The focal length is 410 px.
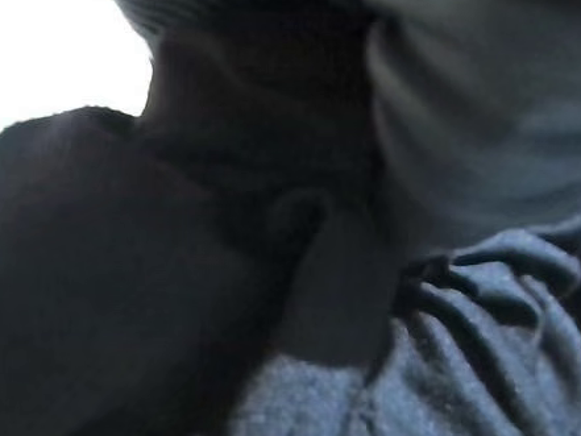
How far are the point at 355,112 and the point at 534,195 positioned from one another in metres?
0.037

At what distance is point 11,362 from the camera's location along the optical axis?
0.068 meters

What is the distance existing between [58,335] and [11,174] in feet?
0.105

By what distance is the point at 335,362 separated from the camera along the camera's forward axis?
69 mm

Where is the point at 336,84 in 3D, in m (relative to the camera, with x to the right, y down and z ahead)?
(0.009, -0.024, 0.082)

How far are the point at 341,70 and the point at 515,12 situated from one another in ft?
0.105

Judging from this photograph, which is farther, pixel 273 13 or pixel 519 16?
pixel 273 13

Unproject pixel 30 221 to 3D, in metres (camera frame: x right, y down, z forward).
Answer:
(-0.047, 0.001, 0.075)

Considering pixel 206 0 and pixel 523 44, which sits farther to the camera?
pixel 206 0

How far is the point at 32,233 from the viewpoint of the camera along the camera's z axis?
7.4cm

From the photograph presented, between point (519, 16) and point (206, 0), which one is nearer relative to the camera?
point (519, 16)

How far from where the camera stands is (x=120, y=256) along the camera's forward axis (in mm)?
74

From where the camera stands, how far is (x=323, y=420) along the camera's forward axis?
2.63 inches

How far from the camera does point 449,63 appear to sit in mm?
65

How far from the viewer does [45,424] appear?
0.067m

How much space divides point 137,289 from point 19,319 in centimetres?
2.0

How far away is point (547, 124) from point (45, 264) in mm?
86

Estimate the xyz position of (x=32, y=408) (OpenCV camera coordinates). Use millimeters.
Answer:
(-44, 33, 67)

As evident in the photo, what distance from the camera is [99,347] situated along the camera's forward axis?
7.0cm

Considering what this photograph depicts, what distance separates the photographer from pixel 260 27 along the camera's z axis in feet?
0.274
